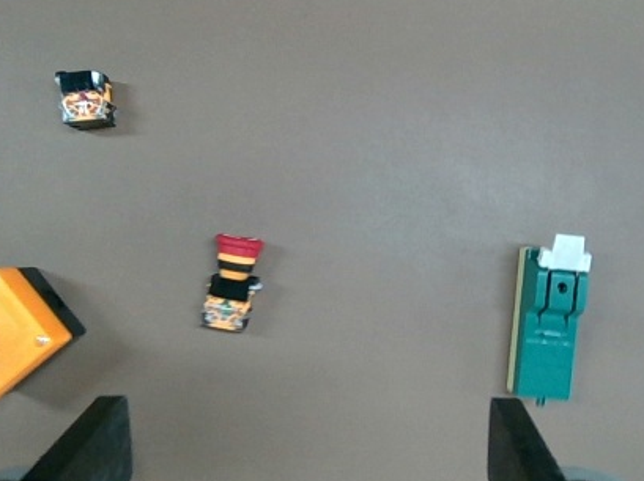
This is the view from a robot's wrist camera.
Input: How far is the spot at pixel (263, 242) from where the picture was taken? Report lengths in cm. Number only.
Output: 51.2
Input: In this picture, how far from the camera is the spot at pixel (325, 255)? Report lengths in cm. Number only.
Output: 51.1
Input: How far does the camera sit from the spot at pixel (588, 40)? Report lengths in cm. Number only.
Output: 50.9
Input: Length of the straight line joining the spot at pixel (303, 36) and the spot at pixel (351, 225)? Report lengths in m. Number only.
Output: 0.167
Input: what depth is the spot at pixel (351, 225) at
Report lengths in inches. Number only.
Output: 20.1
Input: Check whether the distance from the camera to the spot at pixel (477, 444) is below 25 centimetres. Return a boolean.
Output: false
